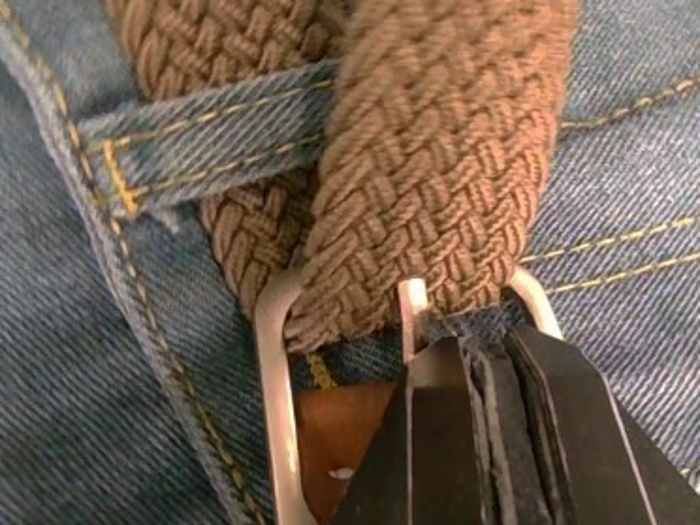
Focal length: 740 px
Estimate depth: the spot at pixel (531, 469). -> 6.6cm
the depth at the spot at pixel (627, 155)? -> 10.9cm
How far away from the viewer does the spot at pixel (44, 484) sit? -> 9.7cm
i need the depth for the spot at pixel (127, 125) -> 9.9cm
What distance is the spot at pixel (582, 375) from the camera at? -> 7.8cm
Quick check: how far is the spot at pixel (531, 469) from the spot at pixel (44, 484)? -> 6.3cm
